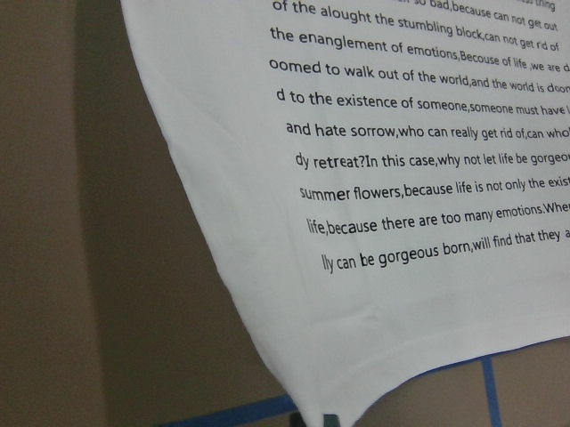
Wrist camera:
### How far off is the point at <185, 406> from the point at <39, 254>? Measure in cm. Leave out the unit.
11.7

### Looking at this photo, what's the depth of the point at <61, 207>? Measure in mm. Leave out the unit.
229

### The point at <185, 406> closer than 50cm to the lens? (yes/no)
yes

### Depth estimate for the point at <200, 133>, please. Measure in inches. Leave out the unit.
9.6

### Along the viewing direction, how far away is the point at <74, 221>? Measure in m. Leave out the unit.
0.231

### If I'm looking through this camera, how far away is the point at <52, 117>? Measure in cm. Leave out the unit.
23.4

